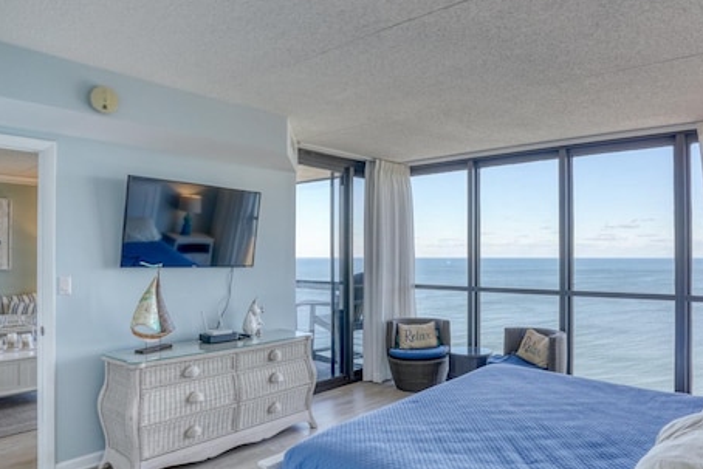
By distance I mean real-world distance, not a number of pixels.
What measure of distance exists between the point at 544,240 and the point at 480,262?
0.70 meters

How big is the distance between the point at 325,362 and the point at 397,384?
788 mm

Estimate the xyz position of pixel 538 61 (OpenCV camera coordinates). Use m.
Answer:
(1.01, -0.93, 2.71)

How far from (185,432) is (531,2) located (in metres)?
3.04

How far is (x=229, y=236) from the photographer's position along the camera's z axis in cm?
394

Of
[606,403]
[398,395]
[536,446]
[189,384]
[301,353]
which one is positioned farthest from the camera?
[398,395]

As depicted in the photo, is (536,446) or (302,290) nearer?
(536,446)

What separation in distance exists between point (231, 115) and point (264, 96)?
0.31 metres

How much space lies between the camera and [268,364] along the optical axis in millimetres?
3721

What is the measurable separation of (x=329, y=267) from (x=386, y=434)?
3402 mm

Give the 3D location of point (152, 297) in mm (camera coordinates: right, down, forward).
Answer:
(-1250, 404, 3339)

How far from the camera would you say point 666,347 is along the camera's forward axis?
169 inches

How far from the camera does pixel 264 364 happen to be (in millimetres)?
3690

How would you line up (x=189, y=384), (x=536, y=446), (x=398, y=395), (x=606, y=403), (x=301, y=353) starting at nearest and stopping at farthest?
(x=536, y=446)
(x=606, y=403)
(x=189, y=384)
(x=301, y=353)
(x=398, y=395)

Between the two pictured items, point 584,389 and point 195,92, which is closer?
point 584,389

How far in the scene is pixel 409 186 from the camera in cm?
575

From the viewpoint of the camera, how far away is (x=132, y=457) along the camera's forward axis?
3014mm

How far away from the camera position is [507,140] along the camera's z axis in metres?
4.59

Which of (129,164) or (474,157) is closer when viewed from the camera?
(129,164)

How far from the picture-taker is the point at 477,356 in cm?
463

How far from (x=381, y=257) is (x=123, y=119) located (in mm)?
2968

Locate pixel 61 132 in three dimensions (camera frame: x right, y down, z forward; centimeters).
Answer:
(-174, -61, 325)

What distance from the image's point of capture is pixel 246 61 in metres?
2.82
